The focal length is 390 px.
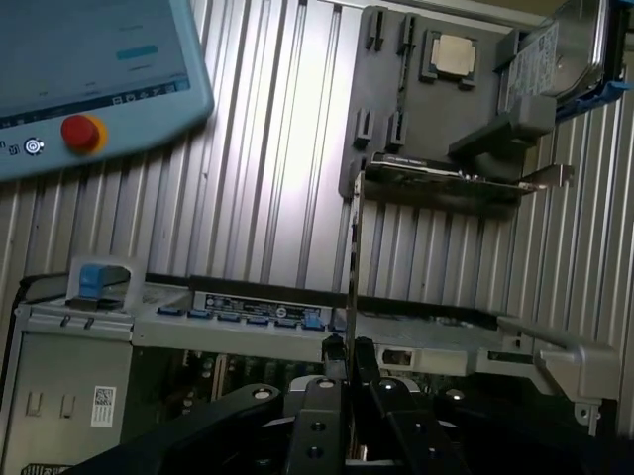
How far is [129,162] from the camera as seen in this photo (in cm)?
40.6

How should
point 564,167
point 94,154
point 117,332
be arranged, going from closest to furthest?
point 117,332 < point 564,167 < point 94,154

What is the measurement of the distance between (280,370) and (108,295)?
0.192 metres

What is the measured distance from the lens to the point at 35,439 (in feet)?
0.785

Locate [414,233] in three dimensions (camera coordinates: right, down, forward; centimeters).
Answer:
(11.1, -1.0, 44.1)

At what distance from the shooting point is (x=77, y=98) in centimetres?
36.9

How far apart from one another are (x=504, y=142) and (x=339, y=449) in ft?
1.198

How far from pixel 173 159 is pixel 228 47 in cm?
13.6

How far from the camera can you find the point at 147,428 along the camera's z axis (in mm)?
306

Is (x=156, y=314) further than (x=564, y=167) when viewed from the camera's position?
No

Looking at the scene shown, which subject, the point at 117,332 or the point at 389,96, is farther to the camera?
the point at 389,96

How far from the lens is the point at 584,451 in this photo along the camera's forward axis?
7.7 cm

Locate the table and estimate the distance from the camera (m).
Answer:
(268, 149), 0.423 m

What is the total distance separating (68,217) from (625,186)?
2.086 ft

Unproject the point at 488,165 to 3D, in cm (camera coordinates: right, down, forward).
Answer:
(19.5, -8.6, 43.8)

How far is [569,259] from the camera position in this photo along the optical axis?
1.499ft

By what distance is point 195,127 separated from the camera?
1.357ft

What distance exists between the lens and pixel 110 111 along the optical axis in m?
0.367
